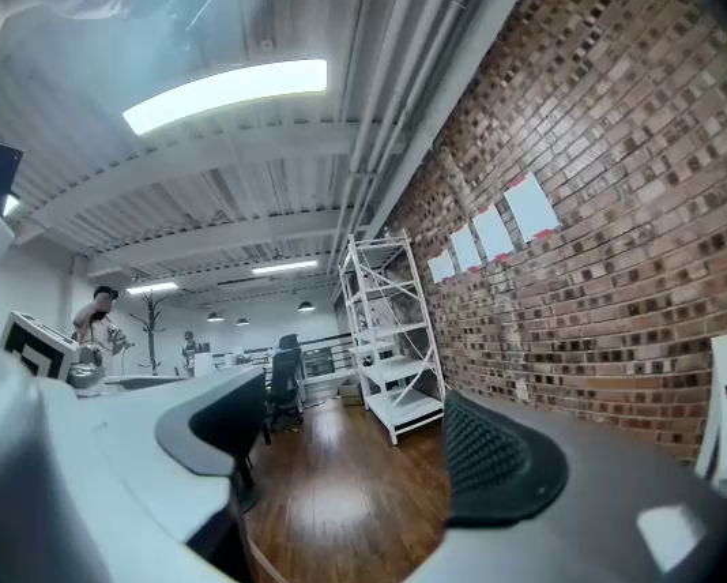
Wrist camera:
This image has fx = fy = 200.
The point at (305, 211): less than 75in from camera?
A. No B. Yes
A

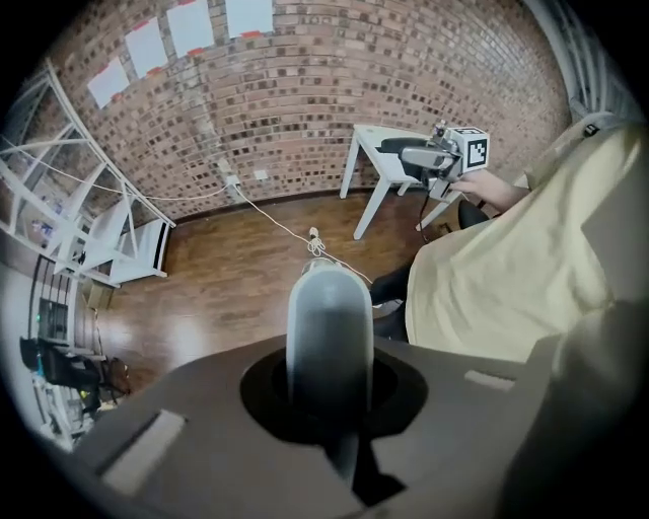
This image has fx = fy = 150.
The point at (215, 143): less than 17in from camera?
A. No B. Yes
A

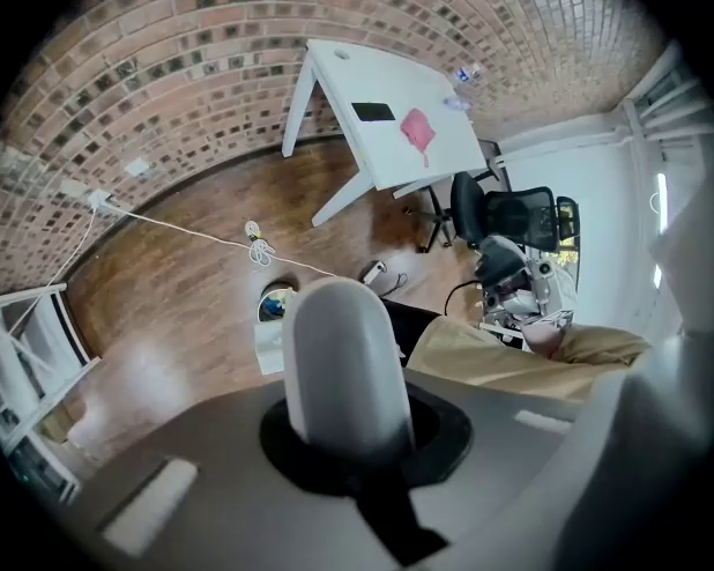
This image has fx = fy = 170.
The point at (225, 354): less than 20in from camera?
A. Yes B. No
B

